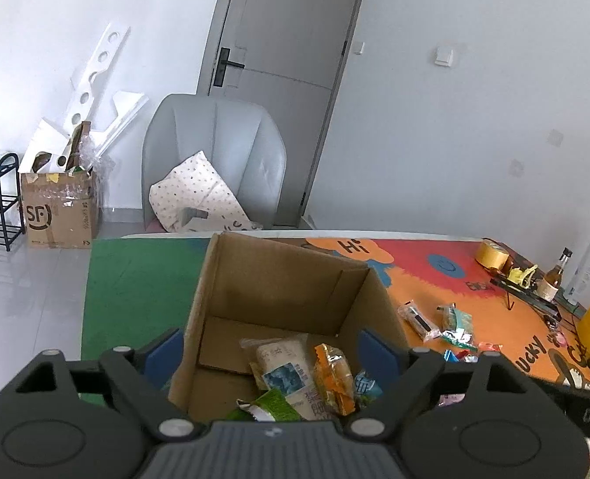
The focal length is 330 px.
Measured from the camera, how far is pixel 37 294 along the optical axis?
1140 mm

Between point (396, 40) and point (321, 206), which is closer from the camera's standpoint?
point (396, 40)

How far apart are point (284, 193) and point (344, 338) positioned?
2034 mm

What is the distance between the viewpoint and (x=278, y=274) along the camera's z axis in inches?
12.62

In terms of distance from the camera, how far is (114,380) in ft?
0.229

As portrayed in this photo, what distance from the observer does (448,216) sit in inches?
52.08

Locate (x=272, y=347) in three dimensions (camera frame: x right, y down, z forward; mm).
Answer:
(-20, 98, 285)

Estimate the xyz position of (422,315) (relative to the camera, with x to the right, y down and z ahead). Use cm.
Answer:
(17.9, 10.4, 42.1)

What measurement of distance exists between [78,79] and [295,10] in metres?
1.335

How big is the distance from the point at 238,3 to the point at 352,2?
790 mm

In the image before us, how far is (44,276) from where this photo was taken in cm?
124.7

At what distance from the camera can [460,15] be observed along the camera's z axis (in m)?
1.129

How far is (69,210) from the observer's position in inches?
54.86

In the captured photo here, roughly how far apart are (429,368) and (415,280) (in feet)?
1.684

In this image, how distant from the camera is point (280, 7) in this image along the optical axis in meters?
1.625

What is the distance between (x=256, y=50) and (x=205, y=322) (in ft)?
6.131

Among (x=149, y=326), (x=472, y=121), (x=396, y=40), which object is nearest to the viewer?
(x=149, y=326)

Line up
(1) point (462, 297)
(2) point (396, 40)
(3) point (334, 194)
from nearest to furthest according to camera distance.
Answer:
(1) point (462, 297), (2) point (396, 40), (3) point (334, 194)

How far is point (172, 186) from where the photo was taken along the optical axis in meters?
0.945

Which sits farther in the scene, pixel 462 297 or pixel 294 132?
pixel 294 132

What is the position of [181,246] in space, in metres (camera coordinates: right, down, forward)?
(-0.167, 0.010, 0.462)

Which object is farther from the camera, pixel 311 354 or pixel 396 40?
pixel 396 40
